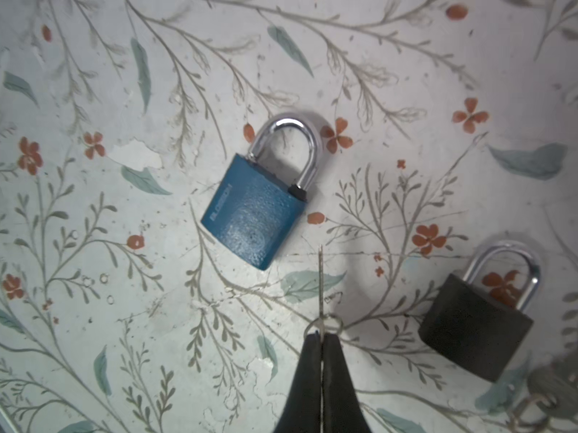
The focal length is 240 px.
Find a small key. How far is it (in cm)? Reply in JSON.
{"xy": [552, 381], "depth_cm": 10.0}
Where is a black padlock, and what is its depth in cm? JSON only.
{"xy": [470, 328], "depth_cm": 9.3}
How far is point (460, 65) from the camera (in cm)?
9.8
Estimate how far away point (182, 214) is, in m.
0.125
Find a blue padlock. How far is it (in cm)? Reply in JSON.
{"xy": [251, 215], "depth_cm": 10.3}
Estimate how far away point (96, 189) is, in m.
0.133
